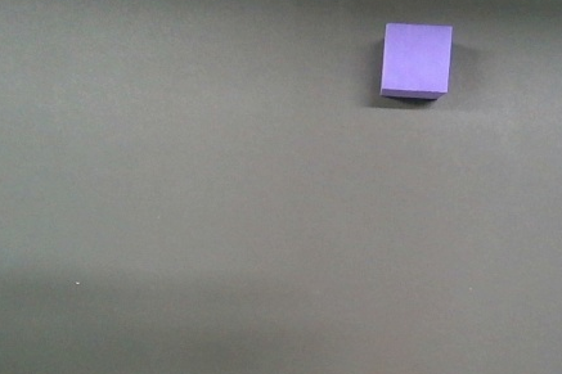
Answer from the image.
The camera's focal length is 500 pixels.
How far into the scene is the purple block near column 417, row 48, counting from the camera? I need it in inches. It's 18.1 inches away.
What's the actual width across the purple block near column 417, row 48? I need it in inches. Just about 2.4 inches.
